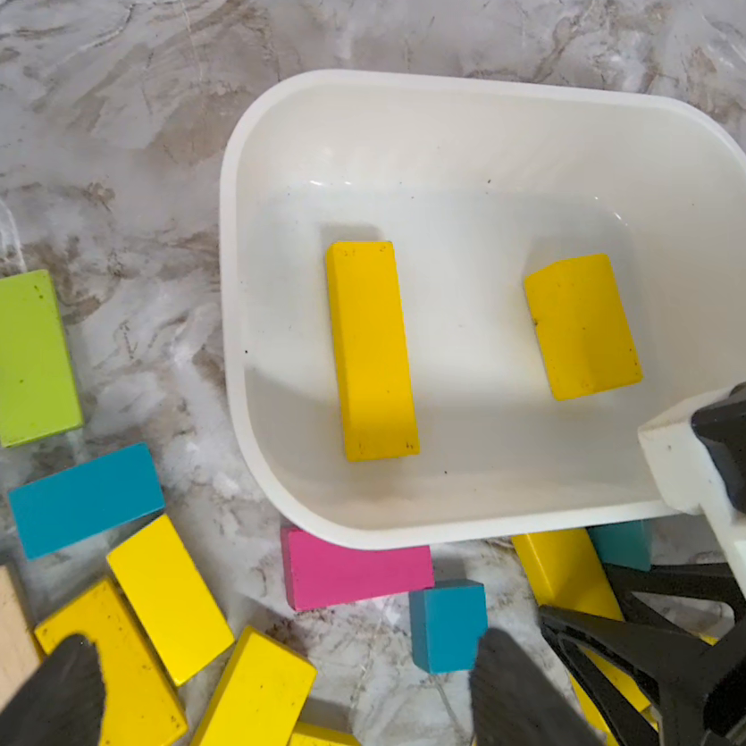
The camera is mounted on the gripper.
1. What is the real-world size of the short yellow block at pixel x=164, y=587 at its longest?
Around 5.0 cm.
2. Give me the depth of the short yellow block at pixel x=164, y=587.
Around 21.5 cm.
